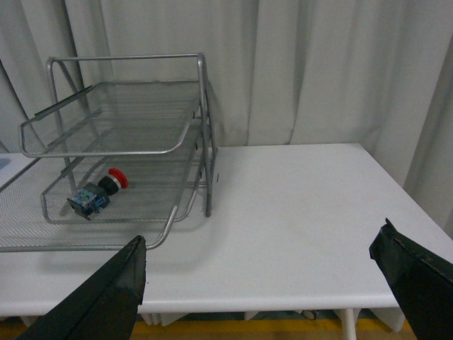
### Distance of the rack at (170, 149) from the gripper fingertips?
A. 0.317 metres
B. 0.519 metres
A

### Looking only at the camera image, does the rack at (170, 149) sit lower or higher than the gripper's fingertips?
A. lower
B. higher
B

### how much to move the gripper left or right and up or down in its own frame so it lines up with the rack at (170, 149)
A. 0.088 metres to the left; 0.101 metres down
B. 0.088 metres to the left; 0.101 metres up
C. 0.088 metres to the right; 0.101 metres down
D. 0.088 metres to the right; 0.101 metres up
A

